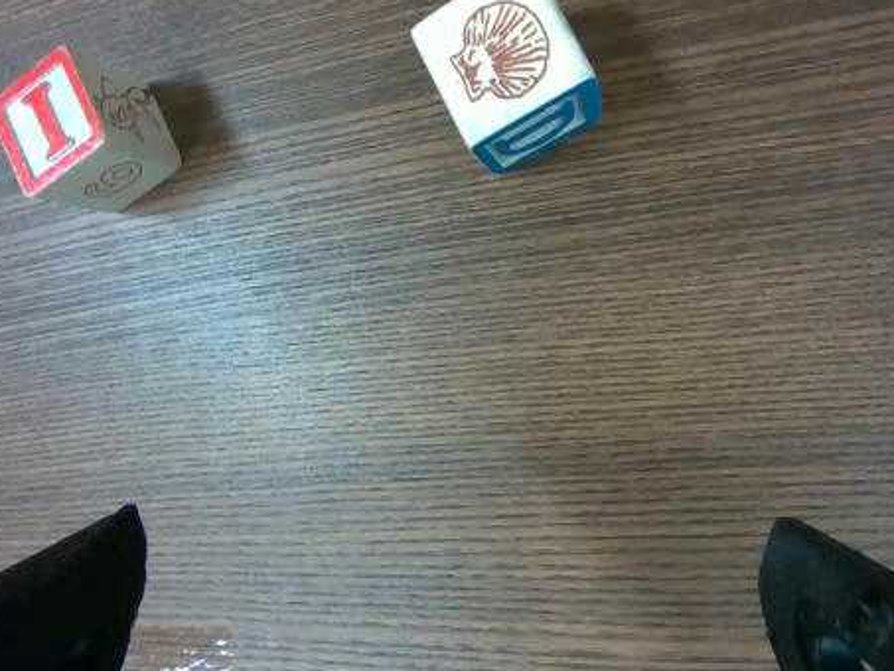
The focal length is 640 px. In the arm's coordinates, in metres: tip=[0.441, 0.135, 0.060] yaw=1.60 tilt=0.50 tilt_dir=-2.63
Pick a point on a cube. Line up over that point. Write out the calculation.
Cube: at (75, 115)
Spot straight below the gripper: (521, 453)
Gap right in the picture ≈ -0.112 m
Gap up in the picture ≈ 0.085 m
Picture right, in the arm's axes = (cos(yaw), sin(yaw)) = (cos(1.60), sin(1.60)) = (-0.029, 1.000)
Picture up, in the arm's axes = (-sin(yaw), cos(yaw)) = (-1.000, -0.029)
Move = gap right * picture right + gap up * picture up = -0.112 * (-0.029, 1.000) + 0.085 * (-1.000, -0.029) = (-0.082, -0.114) m
New position = tip + move = (0.441, 0.135) + (-0.082, -0.114) = (0.359, 0.021) m
Length of the move = sqrt((-0.082)^2 + (-0.114)^2) = 0.140 m
Lined up to begin with (within 0.02 m)? 0.140 >= 0.02, so no
